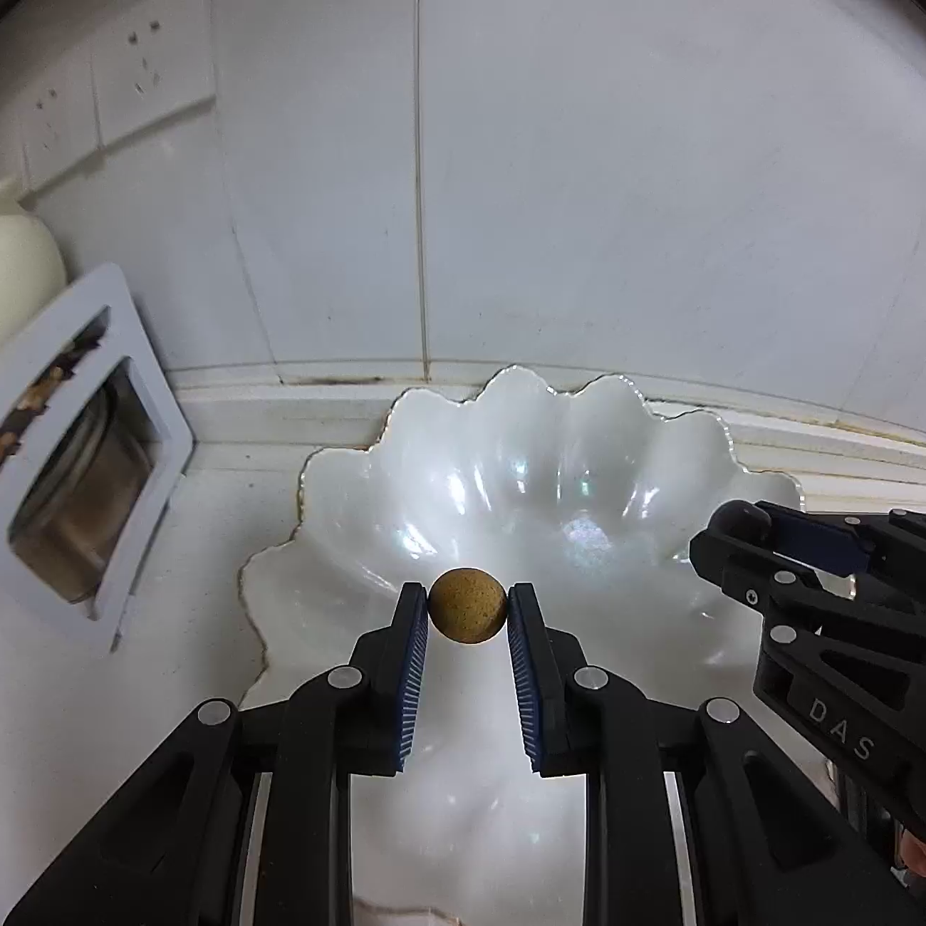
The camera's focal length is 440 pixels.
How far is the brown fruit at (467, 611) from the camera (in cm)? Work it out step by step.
Real size ≈ 2.1 cm
Endpoints: (467, 568), (467, 643)
Size in the image = 643 - 568 = 75 px
Distance = focal length · real size / size in the image = 440 · 2.1 / 75 = 12.3 cm
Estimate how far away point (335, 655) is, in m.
0.172
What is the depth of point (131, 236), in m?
0.184
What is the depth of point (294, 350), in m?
0.263
